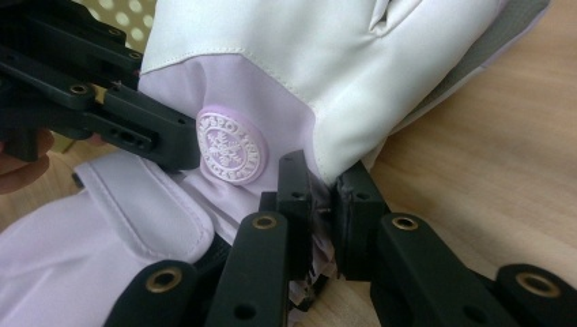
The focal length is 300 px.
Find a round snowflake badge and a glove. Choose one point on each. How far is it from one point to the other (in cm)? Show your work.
Round snowflake badge: pixel (232, 142), depth: about 9.2 cm
Glove: pixel (295, 75), depth: about 8.4 cm
Offset across the image: about 2.7 cm
Depth offset = 9.2 - 8.4 = 0.8 cm
Total distance = sqrt(offset across the image^2 + depth offset^2) = sqrt(2.7^2 + 0.8^2) = 2.8 cm
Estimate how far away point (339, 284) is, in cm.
12.6
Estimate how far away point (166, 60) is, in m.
0.093
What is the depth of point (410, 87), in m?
0.079
